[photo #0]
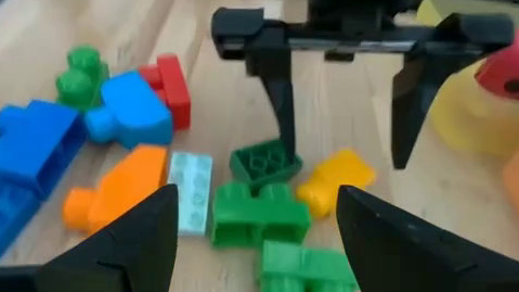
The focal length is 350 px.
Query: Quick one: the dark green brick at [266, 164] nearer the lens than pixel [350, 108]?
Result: yes
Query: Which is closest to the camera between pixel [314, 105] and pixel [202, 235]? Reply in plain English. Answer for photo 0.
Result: Between pixel [202, 235] and pixel [314, 105], the nearer to the camera turns out to be pixel [202, 235].
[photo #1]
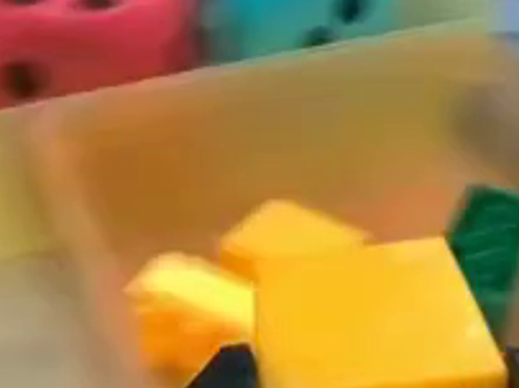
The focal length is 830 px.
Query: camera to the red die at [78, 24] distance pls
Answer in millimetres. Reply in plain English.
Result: In camera coordinates, the red die at [78, 24] has a depth of 307 mm.
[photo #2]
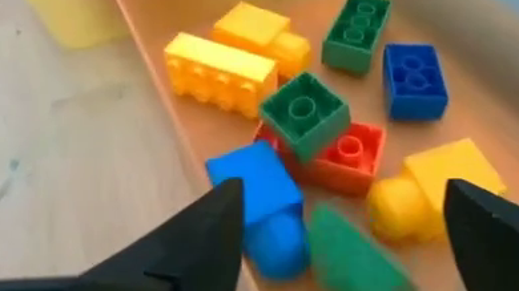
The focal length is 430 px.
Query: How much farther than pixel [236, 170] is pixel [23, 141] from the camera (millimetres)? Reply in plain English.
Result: How much farther pixel [23, 141] is than pixel [236, 170] from the camera: 61 mm.
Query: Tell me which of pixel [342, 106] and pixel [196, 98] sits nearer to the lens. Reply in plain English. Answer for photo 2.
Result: Between pixel [342, 106] and pixel [196, 98], the one more in the foreground is pixel [342, 106].
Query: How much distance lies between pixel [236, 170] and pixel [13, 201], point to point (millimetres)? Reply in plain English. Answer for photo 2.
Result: Straight-line distance, pixel [236, 170] to pixel [13, 201]: 120 mm.
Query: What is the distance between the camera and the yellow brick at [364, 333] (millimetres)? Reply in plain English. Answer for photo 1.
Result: The image puts the yellow brick at [364, 333] at a depth of 107 mm.
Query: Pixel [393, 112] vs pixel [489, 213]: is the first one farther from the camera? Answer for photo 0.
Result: no
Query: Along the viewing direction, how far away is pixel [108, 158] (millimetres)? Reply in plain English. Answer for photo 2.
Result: Relative to the camera, pixel [108, 158] sits at a depth of 248 mm.
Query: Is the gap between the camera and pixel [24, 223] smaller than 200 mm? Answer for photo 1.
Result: no
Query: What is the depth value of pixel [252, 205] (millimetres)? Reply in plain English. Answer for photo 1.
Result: The depth of pixel [252, 205] is 333 mm.
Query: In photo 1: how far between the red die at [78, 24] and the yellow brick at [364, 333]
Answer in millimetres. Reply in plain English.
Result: The 3D distance between the red die at [78, 24] and the yellow brick at [364, 333] comes to 228 mm.
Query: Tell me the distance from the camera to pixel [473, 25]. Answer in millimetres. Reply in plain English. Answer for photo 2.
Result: Pixel [473, 25] sits 245 mm from the camera.
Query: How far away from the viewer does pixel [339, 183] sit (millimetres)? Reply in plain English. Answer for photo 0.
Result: Relative to the camera, pixel [339, 183] sits at a depth of 257 mm.
